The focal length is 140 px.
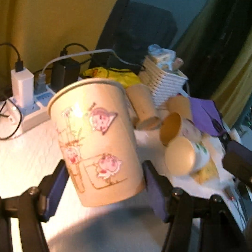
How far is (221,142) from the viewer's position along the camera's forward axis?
40.6cm

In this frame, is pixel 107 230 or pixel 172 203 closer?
pixel 172 203

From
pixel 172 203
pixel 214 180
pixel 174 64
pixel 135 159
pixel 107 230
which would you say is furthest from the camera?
pixel 174 64

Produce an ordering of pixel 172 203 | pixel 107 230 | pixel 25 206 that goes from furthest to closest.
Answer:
pixel 107 230 → pixel 172 203 → pixel 25 206

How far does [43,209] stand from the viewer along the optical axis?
0.059m

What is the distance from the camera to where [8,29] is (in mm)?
134

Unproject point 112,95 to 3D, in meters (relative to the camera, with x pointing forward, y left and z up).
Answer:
(0.104, 0.010, 0.023)

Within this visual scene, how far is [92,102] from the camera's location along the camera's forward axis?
0.095 m

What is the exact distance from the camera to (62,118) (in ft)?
0.316

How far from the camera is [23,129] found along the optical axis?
198mm

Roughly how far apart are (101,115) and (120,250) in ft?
0.600

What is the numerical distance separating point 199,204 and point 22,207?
0.105m

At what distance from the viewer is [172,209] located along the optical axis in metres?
0.069

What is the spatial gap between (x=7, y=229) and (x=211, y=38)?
4.231 ft

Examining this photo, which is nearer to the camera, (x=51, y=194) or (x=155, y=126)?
(x=51, y=194)

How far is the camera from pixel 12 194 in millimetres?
129

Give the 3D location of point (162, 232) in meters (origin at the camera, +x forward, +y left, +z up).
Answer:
(0.180, -0.068, -0.171)

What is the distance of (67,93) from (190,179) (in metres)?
0.301

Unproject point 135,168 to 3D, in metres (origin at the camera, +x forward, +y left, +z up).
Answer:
(0.102, -0.008, -0.031)

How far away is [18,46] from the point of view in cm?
15.9

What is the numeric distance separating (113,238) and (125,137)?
0.506ft

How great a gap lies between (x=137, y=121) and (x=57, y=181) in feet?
0.757

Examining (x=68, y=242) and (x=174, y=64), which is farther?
(x=174, y=64)
